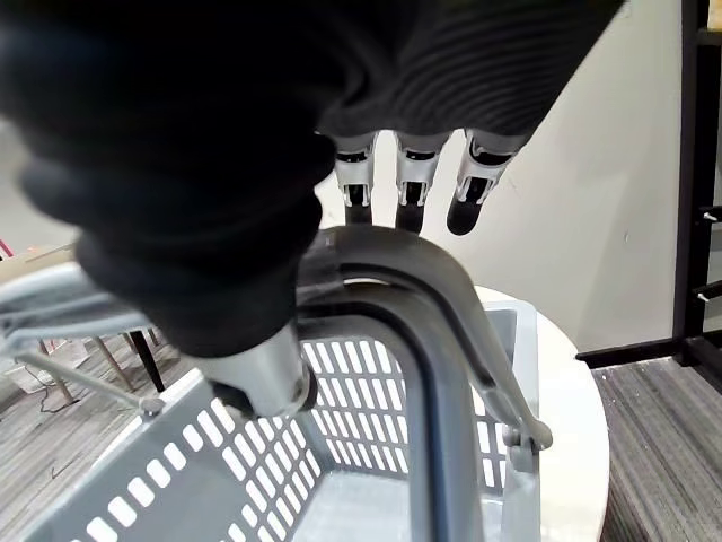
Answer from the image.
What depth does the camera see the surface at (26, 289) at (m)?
0.114 m.
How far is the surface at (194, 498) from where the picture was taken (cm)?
26.5 cm.
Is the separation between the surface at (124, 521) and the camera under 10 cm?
No.
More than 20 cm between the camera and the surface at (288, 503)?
Yes.
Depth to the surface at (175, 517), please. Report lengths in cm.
24.9 cm.
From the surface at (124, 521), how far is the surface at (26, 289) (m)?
0.216 m.
